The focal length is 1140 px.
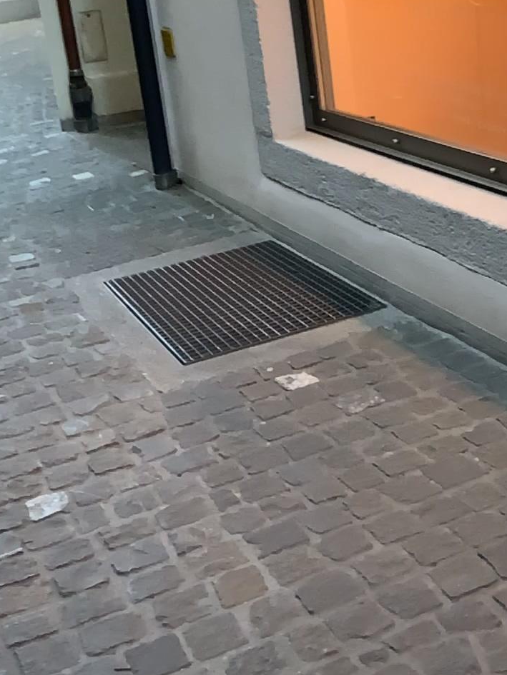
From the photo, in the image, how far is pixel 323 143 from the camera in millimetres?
3594

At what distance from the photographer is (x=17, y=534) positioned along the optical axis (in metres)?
2.45

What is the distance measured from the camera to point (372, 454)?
8.39 feet

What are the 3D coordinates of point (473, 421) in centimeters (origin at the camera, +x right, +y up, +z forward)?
(50, -19, 263)

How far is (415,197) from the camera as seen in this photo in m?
3.09

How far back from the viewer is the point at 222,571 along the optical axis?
2.21 meters

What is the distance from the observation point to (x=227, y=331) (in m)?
3.40

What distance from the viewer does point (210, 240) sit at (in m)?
4.30

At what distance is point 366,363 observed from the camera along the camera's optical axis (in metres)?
3.04

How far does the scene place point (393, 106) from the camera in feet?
13.2

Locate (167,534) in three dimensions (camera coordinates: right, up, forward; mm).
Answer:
(-173, -395, 2371)

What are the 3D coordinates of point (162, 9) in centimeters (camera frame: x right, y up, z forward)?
(-38, 137, 464)
